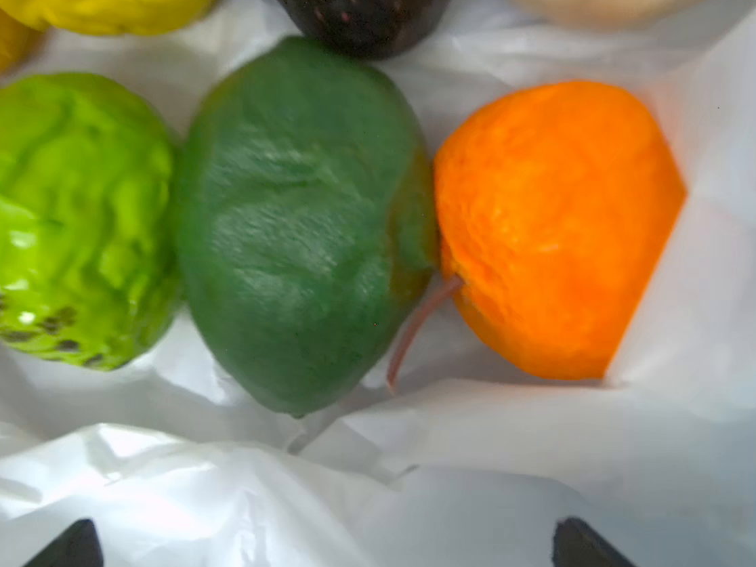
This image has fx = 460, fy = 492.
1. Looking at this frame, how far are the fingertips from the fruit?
Roughly 61 mm
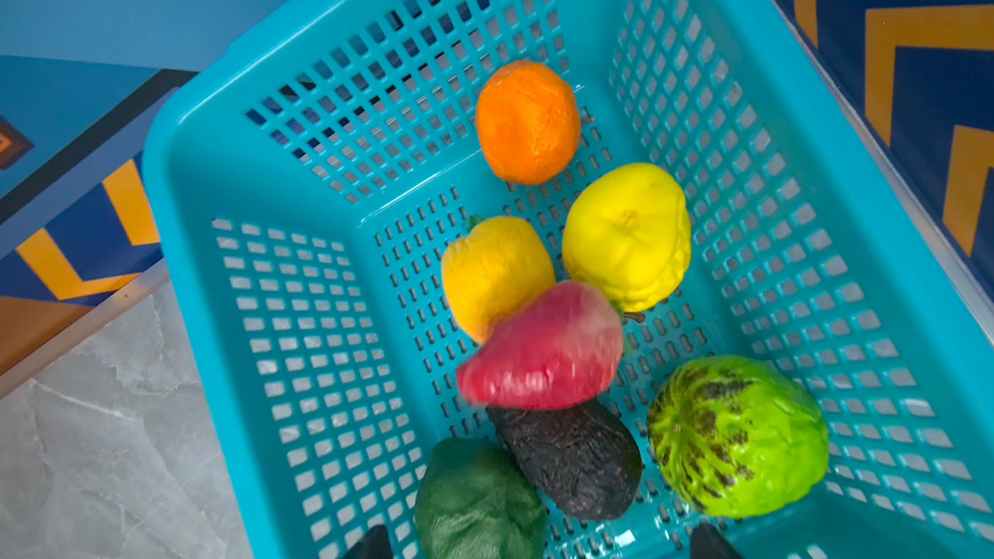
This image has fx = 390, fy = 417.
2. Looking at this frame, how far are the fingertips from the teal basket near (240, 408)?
Roughly 146 mm
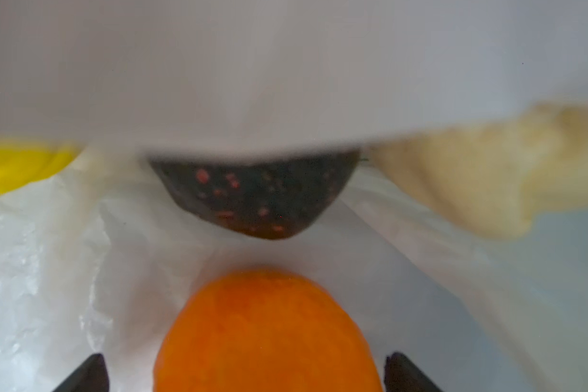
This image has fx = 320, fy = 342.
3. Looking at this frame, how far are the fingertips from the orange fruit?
Roughly 19 mm
